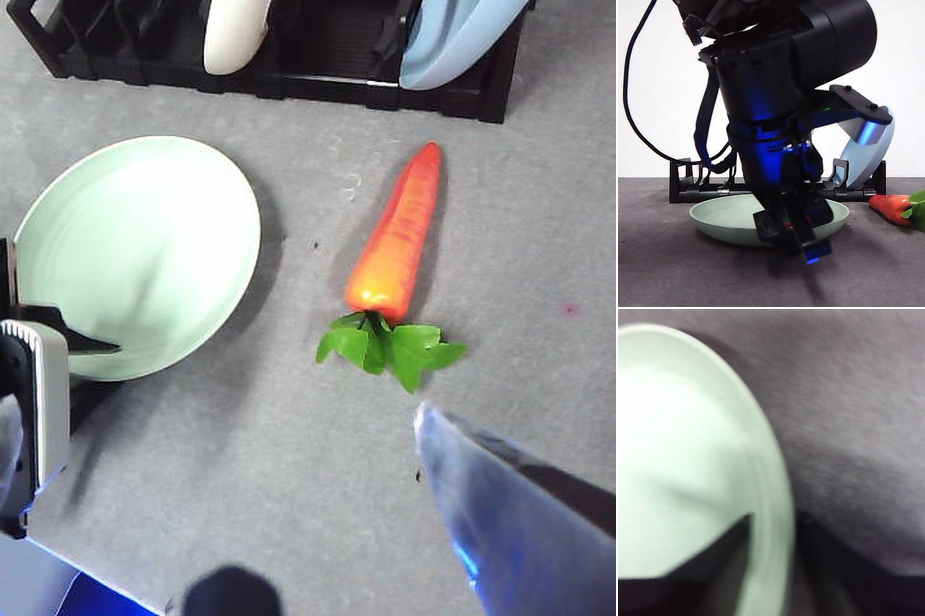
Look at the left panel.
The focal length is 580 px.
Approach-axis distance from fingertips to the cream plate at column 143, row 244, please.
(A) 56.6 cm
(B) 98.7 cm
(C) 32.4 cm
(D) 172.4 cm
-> C
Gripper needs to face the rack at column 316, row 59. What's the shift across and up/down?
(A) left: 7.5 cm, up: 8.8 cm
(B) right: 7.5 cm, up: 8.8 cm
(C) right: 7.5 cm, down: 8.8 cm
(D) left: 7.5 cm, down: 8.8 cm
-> B
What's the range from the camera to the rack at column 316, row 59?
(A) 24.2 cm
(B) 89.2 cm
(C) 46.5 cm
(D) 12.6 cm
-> C
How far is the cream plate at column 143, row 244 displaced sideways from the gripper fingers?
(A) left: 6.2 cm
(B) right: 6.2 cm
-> A
